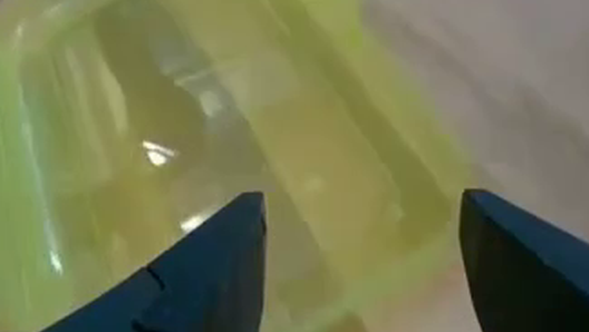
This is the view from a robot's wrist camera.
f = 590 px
Of the spot at pixel (x=220, y=62) and the spot at pixel (x=463, y=322), the camera is farther from the spot at pixel (x=220, y=62).
Of the spot at pixel (x=437, y=278) and the spot at pixel (x=48, y=80), the camera is farther from the spot at pixel (x=48, y=80).
Of the spot at pixel (x=432, y=84) and the spot at pixel (x=521, y=289), the camera is farther from the spot at pixel (x=432, y=84).
The picture puts the spot at pixel (x=501, y=89) at a depth of seven inches.
The Euclidean distance from the spot at pixel (x=501, y=89) to the spot at pixel (x=220, y=62) measures four inches.
Taking depth into account, the spot at pixel (x=432, y=84) and the spot at pixel (x=463, y=322) are three inches apart.
